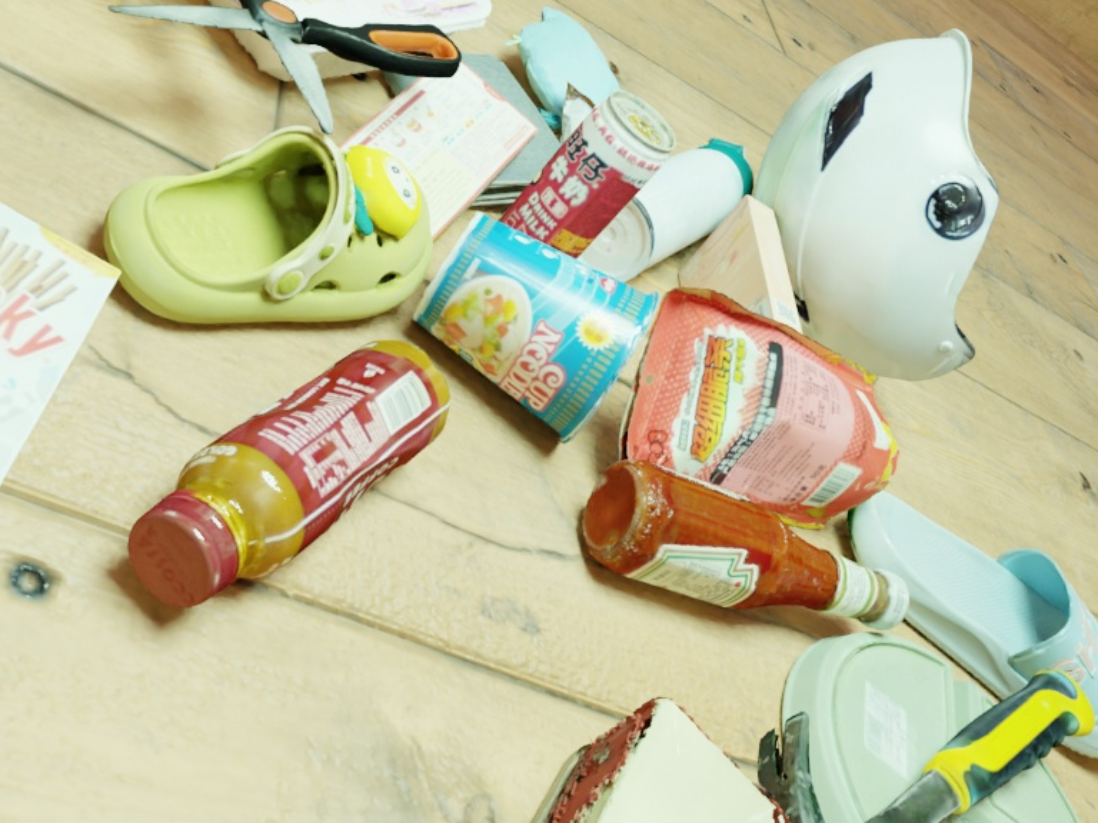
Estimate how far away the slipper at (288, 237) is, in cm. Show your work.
Edge pixels: (102, 231), (431, 231)
Real span across the view ≈ 16.1 cm
Apparent span = 431 - 102 = 329 px
Focal length ≈ 1310 px
Depth = focal length · real span / apparent span = 1310 · 16.1 / 329 = 64.1 cm
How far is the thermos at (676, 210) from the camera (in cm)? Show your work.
Edge pixels: (609, 275), (739, 146)
Real span across the view ≈ 13.4 cm
Apparent span = √((739 - 609)² + (275 - 146)²) = 183 px
Depth = focal length · real span / apparent span = 1310 · 13.4 / 183 = 95.9 cm
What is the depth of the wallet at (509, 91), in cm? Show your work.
Edge pixels: (407, 76), (502, 209)
Real span across the view ≈ 11.1 cm
Apparent span = √((502 - 407)² + (209 - 76)²) = 163 px
Depth = focal length · real span / apparent span = 1310 · 11.1 / 163 = 89.2 cm
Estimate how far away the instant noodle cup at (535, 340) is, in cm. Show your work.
Edge pixels: (443, 260), (620, 375)
Real span across the view ≈ 11.5 cm
Apparent span = √((620 - 443)² + (375 - 260)²) = 211 px
Depth = focal length · real span / apparent span = 1310 · 11.5 / 211 = 71.4 cm
